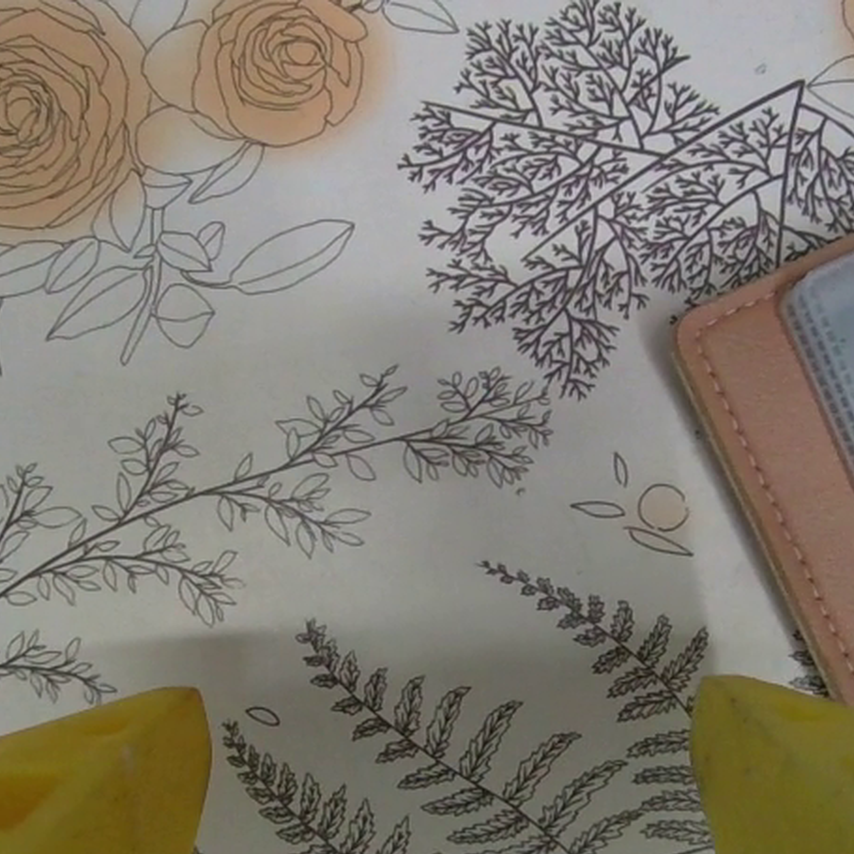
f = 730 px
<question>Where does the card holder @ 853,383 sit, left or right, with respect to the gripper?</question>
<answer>right</answer>
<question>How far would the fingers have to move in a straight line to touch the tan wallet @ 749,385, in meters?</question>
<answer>0.061</answer>
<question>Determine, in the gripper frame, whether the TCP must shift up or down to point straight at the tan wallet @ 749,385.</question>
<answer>up</answer>
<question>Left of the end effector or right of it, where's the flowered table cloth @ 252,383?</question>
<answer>left</answer>
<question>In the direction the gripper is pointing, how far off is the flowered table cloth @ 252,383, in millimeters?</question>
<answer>36</answer>
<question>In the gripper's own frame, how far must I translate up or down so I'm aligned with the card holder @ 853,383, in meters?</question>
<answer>up by 0.037</answer>
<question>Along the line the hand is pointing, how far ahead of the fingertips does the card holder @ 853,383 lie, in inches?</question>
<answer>0.9</answer>
